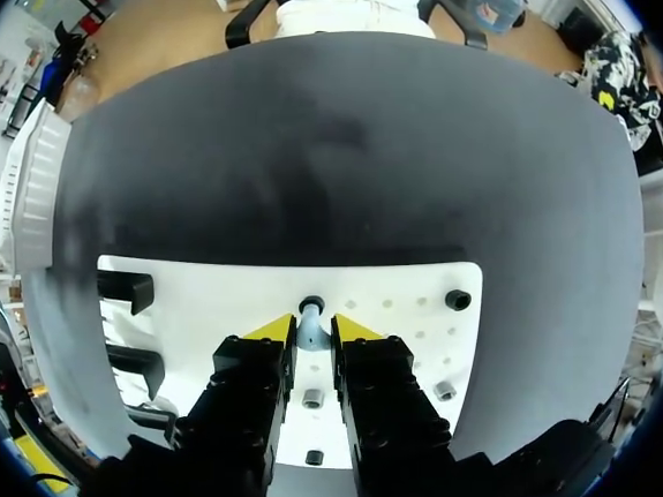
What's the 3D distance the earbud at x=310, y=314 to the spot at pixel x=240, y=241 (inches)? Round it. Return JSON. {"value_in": 3}
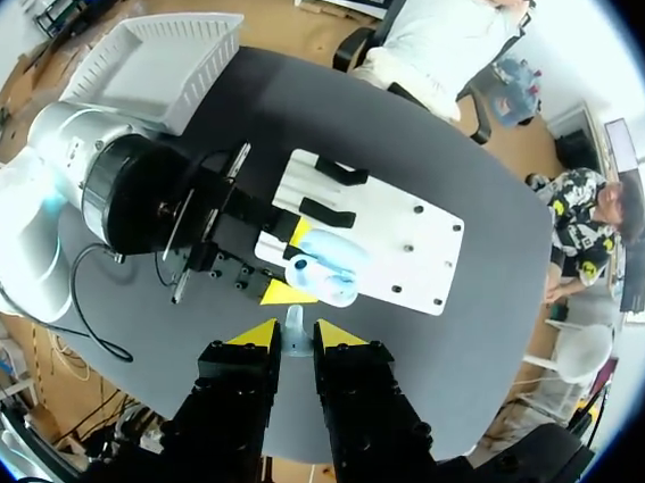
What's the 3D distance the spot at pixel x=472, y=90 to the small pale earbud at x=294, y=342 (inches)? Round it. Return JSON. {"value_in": 43}
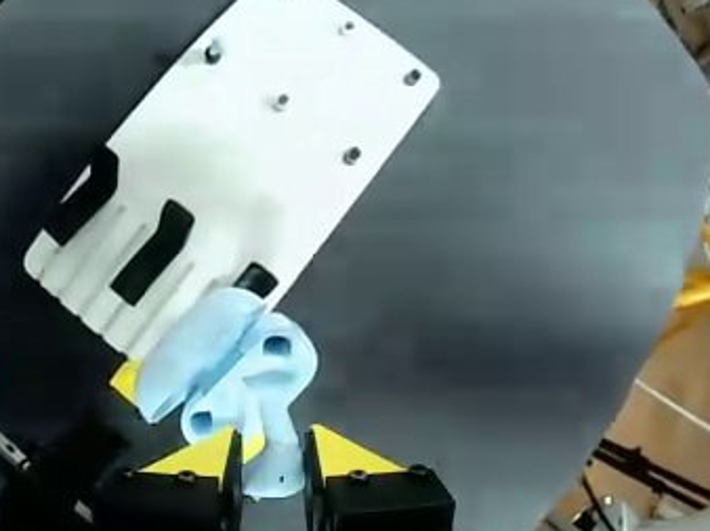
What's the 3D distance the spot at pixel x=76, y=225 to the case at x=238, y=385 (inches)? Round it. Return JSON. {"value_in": 7}
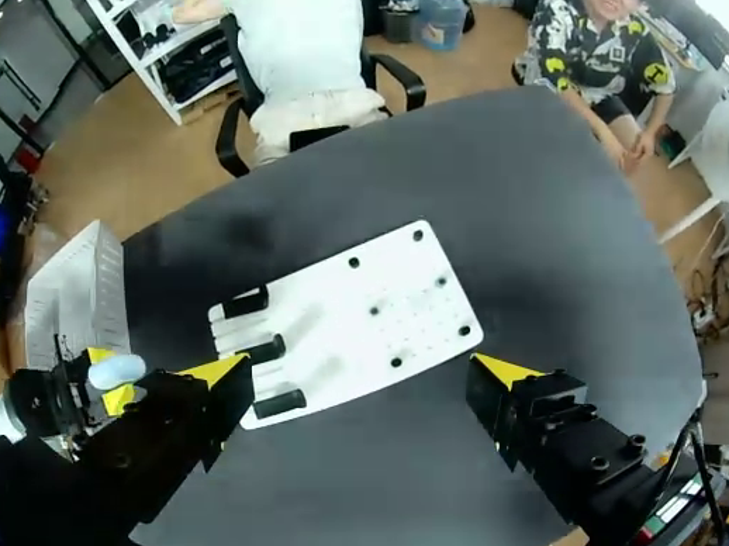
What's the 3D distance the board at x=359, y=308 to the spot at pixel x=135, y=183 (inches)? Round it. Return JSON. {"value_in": 76}
